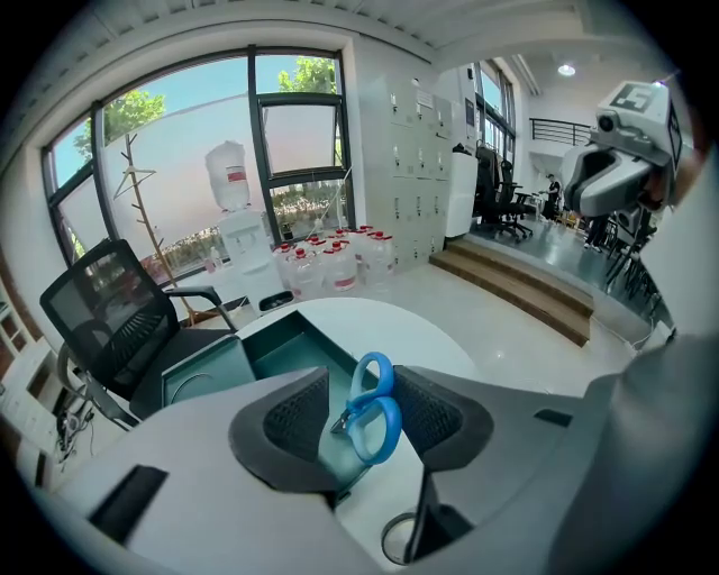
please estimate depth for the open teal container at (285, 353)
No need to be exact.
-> 1 ft
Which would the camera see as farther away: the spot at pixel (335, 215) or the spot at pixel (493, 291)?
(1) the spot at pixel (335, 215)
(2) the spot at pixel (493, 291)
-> 1
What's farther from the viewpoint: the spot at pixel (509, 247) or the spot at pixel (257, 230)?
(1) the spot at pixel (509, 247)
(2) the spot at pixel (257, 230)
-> 1
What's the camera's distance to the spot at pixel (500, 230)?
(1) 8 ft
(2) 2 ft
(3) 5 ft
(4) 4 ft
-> 1
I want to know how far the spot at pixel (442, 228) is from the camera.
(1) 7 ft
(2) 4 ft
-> 1
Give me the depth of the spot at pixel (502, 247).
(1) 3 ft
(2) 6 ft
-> 2
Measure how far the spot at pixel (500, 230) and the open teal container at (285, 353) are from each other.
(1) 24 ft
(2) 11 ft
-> 2
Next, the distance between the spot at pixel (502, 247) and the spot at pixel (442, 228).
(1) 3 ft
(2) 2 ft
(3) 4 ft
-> 1
